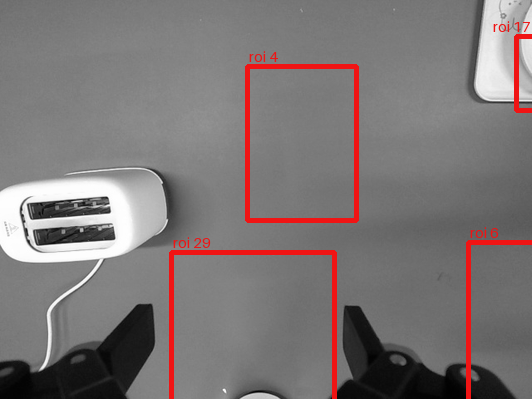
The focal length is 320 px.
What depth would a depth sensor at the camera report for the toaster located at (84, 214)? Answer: The camera is 0.491 metres from the toaster located at (84, 214).
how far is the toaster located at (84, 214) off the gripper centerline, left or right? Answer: Just about 0.273 metres to the left.
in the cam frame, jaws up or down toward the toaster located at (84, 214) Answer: In the picture, up.
